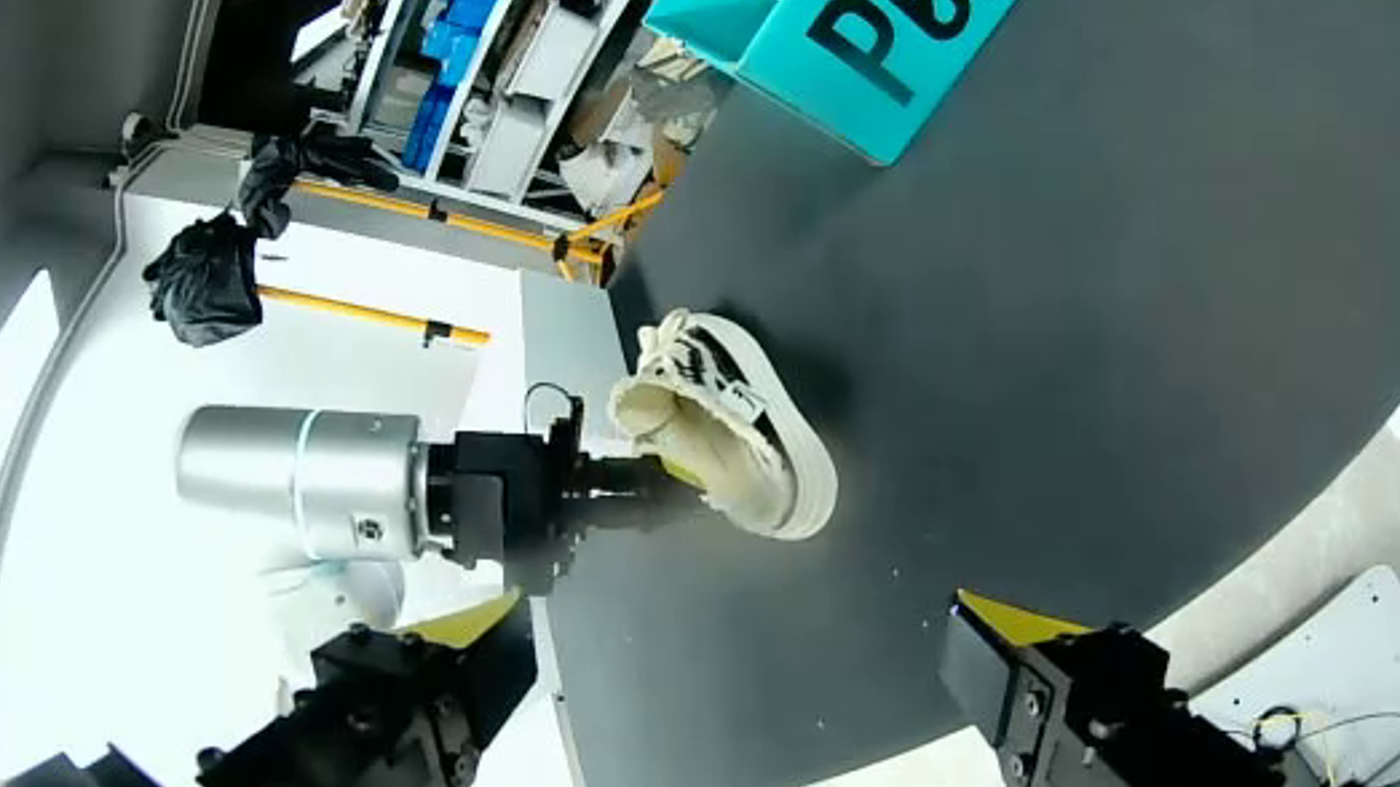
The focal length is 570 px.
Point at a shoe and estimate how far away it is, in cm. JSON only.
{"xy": [705, 405], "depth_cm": 39.5}
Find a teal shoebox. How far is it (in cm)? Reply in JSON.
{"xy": [914, 22], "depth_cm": 31.1}
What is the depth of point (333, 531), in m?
0.27
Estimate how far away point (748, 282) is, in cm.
52.9
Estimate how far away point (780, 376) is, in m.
0.47
